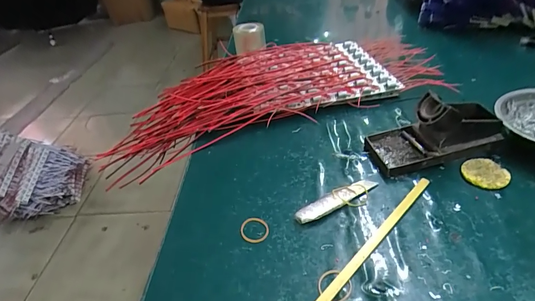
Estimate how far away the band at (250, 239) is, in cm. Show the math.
Endpoints: (239, 230), (269, 230)
Actual size ≈ 3.1 cm
Size in the image = 269 - 239 = 30 px
Focal length ≈ 340 px
Depth = focal length · actual size / size in the image = 340 · 3.1 / 30 = 35.1 cm
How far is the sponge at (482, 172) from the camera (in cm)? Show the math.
Endpoints: (462, 163), (509, 183)
Actual size ≈ 5.8 cm
Size in the image = √((509 - 462)² + (183 - 163)²) = 51 px
Depth = focal length · actual size / size in the image = 340 · 5.8 / 51 = 38.7 cm
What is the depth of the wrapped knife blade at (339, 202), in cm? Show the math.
Endpoints: (294, 218), (377, 182)
Actual size ≈ 10.0 cm
Size in the image = √((377 - 294)² + (218 - 182)²) = 90 px
Depth = focal length · actual size / size in the image = 340 · 10.0 / 90 = 37.8 cm
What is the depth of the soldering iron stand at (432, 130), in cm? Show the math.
Endpoints: (364, 147), (495, 116)
Actual size ≈ 16.3 cm
Size in the image = √((495 - 364)² + (147 - 116)²) = 135 px
Depth = focal length · actual size / size in the image = 340 · 16.3 / 135 = 41.1 cm
